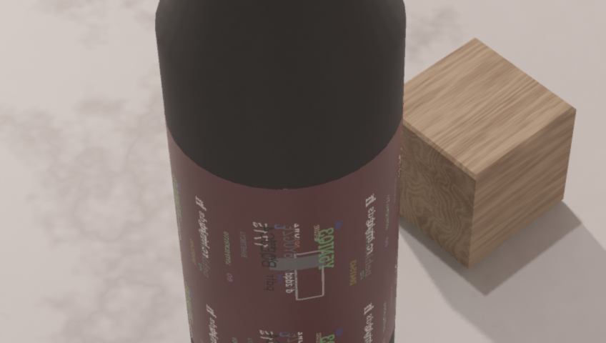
* **true distance the surface at (216, 211) to the block near (481, 151):** 15.4 centimeters
* **the block near (481, 151) depth:** 64.1 centimeters
* **deeper object, the surface at (216, 211) vs the surface at (411, 116):** the surface at (411, 116)
* **the surface at (570, 1) observed depth:** 78.1 centimeters
* **the surface at (286, 72) range from camera:** 47.4 centimeters
* **which farther the surface at (500, 21) or the surface at (445, 205):** the surface at (500, 21)
